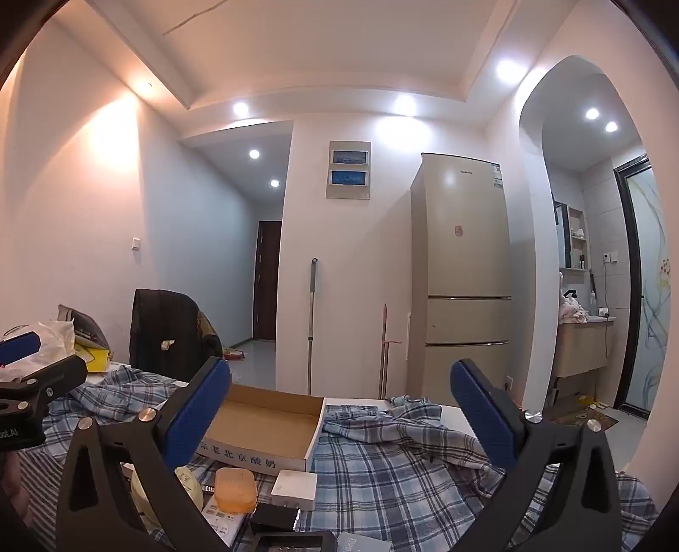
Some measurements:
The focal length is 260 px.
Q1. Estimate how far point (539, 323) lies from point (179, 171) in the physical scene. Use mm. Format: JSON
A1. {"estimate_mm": 3363}

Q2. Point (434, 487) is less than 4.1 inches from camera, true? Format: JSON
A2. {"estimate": false}

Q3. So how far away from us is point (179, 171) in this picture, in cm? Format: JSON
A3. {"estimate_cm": 216.1}

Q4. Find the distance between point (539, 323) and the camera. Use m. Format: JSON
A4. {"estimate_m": 1.278}

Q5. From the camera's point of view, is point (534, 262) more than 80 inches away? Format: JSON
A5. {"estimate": false}

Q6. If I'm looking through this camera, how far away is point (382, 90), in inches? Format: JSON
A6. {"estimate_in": 61.3}

